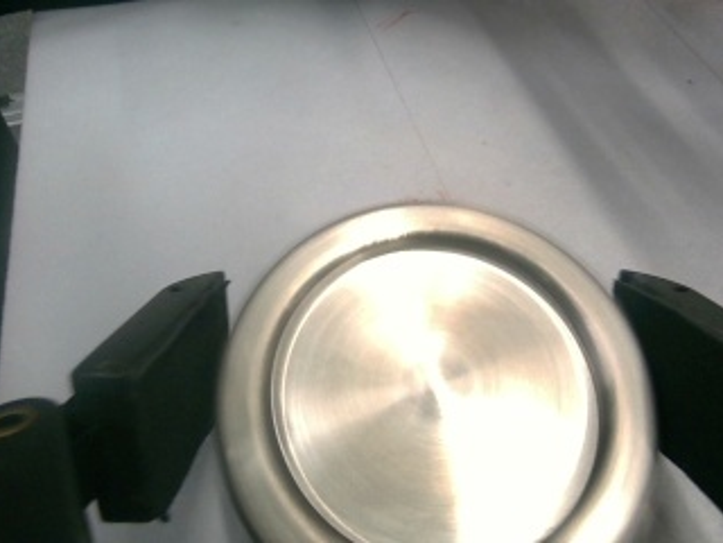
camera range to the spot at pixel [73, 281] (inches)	5
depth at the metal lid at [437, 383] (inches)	3
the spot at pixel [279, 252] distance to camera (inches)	5
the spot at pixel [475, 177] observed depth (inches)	5
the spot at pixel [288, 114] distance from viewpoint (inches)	6
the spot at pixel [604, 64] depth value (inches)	6
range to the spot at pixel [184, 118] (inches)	6
